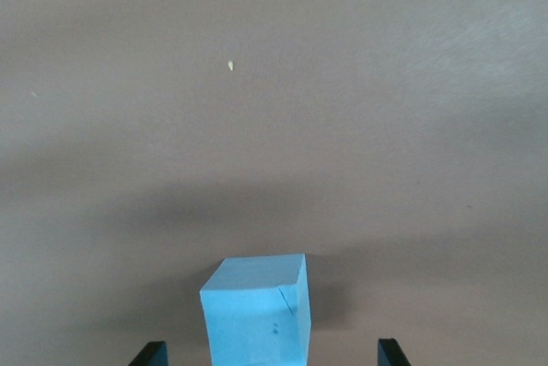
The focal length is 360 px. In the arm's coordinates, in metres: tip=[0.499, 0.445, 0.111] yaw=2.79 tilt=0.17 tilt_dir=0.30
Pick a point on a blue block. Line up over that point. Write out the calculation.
Blue block: pixel (254, 299)
Where the gripper would land: (284, 314)
Error right in the picture ≈ -0.016 m
Error up in the picture ≈ 0.009 m
Picture right, in the arm's axes = (cos(yaw), sin(yaw)) = (cos(2.79), sin(2.79)) = (-0.939, 0.344)
Picture up, in the arm's axes = (-sin(yaw), cos(yaw)) = (-0.344, -0.939)
Move = error right × picture right + error up × picture up = -0.016 × (-0.939, 0.344) + 0.009 × (-0.344, -0.939) = (0.012, -0.014) m
New position = tip + move = (0.499, 0.445) + (0.012, -0.014) = (0.511, 0.431) m
Distance to move = √(0.012² + (-0.014)²) = 0.018 m
Lined up before the move (within 0.02 m)? 0.018 < 0.02, so yes
